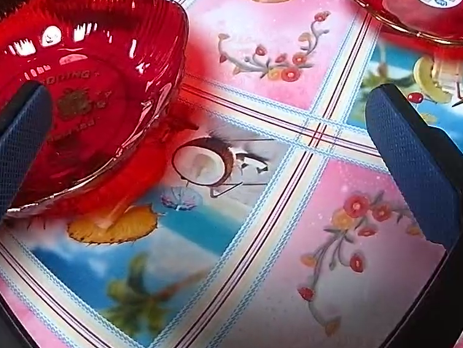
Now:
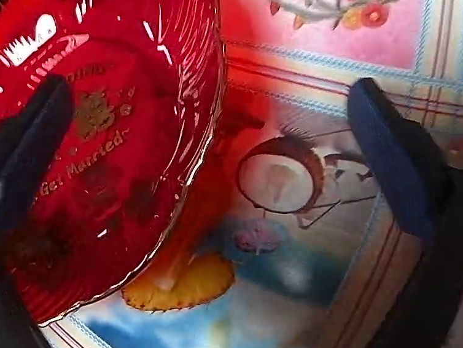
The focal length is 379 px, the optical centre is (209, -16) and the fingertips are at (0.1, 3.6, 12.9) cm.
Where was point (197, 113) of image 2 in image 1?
[152, 113]
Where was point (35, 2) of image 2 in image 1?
[44, 17]
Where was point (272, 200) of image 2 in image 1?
[195, 176]
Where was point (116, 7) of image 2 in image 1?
[109, 35]
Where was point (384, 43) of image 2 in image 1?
[293, 92]
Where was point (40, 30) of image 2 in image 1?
[45, 37]
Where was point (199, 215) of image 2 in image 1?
[140, 179]
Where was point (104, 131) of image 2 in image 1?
[81, 116]
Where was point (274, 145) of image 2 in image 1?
[203, 142]
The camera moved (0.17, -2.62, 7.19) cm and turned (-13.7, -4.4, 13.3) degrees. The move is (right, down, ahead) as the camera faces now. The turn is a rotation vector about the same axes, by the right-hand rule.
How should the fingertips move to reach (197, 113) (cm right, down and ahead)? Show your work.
In image 1: (152, 113)
Lens distortion: small
With the camera's turn undone = (152, 113) rotated by (13.7, 4.4, -13.3) degrees = (203, 24)
Disparity in y = 24 - 113 = -89 px
Pixels from centre = 24 - (-16) = 40 px
Depth = (focal length * move down - pixels from centre * move ahead) / disparity = (379 * (-2.62) - 40 * 7.19) / (-89) = (-992.98 - 287.6) / (-89) = -1280.58 / (-89) = 14.4 cm
Right of the camera: about -0.5 cm
Down from the camera: about 5.1 cm
From the fingertips = (right, down, depth) - fingertips = (-0.5, 5.1, 14.4) - (0.1, 3.6, 12.9) = (-0.6, 1.5, 1.5) cm
Between the fingers? maybe
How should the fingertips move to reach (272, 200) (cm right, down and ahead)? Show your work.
In image 1: (195, 176)
Lens distortion: significant, but it mostly cancels in the depth
With the camera's turn undone = (195, 176) rotated by (13.7, 4.4, -13.3) degrees = (255, 69)
Disparity in y = 69 - 200 = -131 px
Pixels from centre = 69 - (-16) = 85 px
Depth = (focal length * move down - pixels from centre * move ahead) / disparity = (379 * (-2.62) - 85 * 7.19) / (-131) = (-992.98 - 611.15) / (-131) = -1604.13 / (-131) = 12.2 cm
Right of the camera: about 2.3 cm
Down from the camera: about 8.0 cm
From the fingertips = (right, down, depth) - fingertips = (2.3, 8.0, 12.2) - (0.1, 3.6, 12.9) = (2.2, 4.4, -0.7) cm
Between the fingers? no
